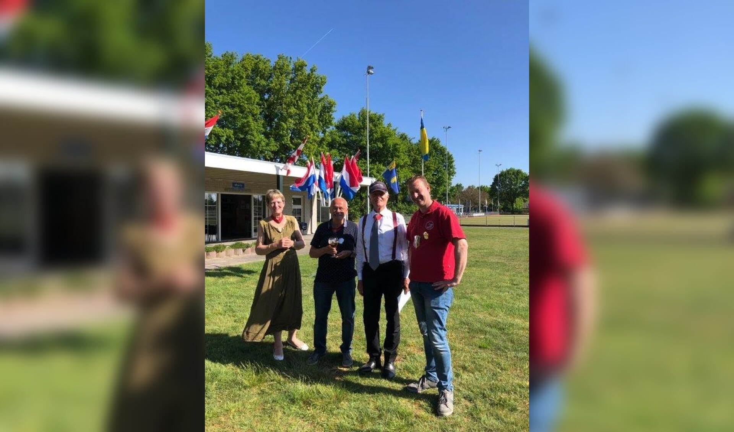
**Question:** Could you tell me whether the man in white shirt with suspenders at (382, 276) would fit into a gap 0.7 feet wide? Reply YES or NO.
**Answer:** NO

**Question:** Tell me how long the man in white shirt with suspenders at (382, 276) is, end to end. (Unit: feet) Round it. Leave out the unit.
**Answer:** 6

**Question:** Length of the man in red polo shirt at (434, 285) (longest side)? (Unit: feet) Round it. Leave out the unit.
**Answer:** 6

